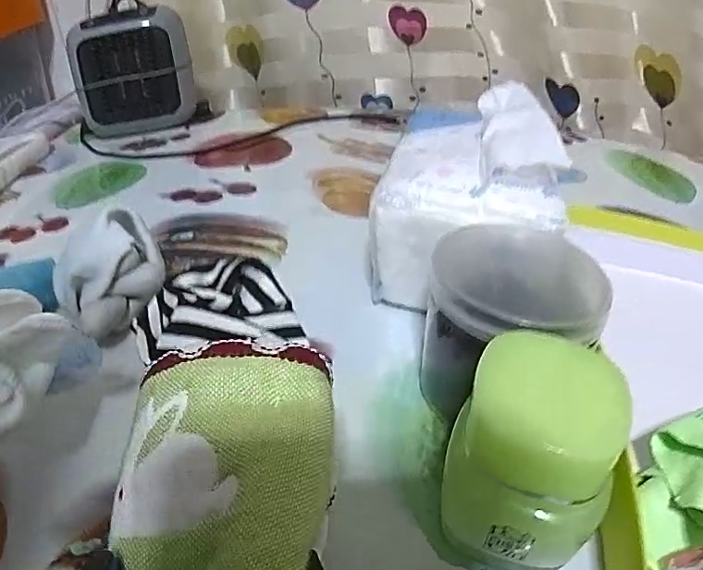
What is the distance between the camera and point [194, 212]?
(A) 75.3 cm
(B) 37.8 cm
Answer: B
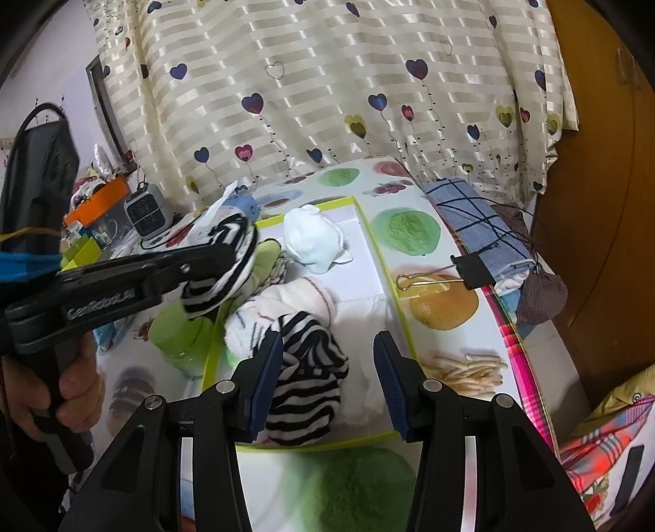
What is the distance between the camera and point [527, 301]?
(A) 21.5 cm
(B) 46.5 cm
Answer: B
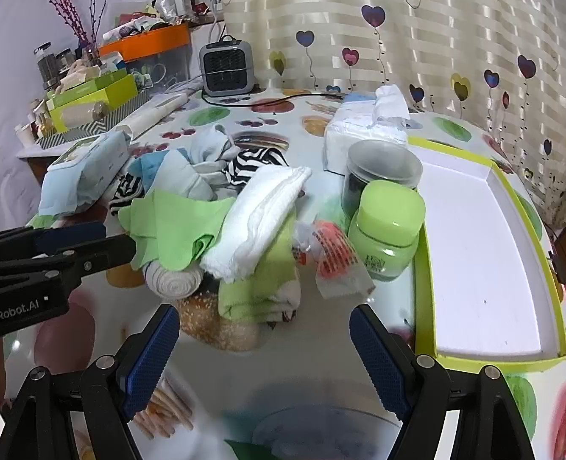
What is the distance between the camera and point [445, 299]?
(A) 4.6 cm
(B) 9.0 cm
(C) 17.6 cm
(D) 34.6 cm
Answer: C
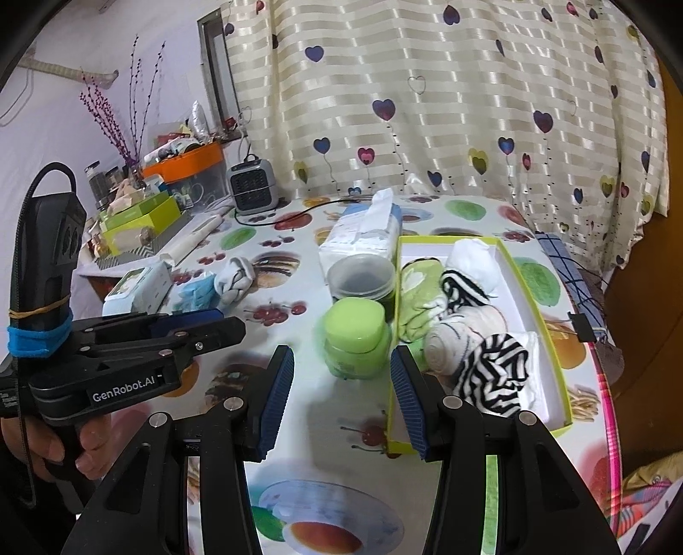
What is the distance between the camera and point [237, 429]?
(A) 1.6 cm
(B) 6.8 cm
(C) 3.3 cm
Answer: B
